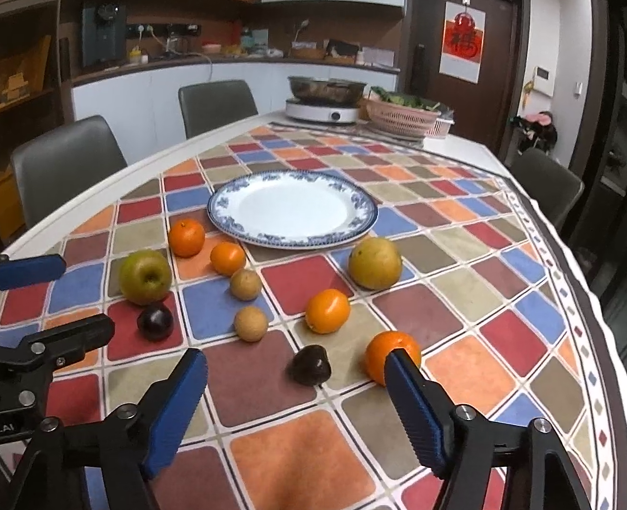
Question: For the spot at pixel [546, 266] and the spot at pixel [300, 477], whose distance to the camera is larger?
Answer: The spot at pixel [546, 266]

Question: Report the depth value at the spot at pixel [384, 420].
Answer: 168 millimeters

Question: I'd like the distance from the camera to the spot at pixel [259, 33].
Answer: 1916 millimeters

Question: From where this photo was taken, how far away is the spot at pixel [322, 160]?
Answer: 566 millimeters

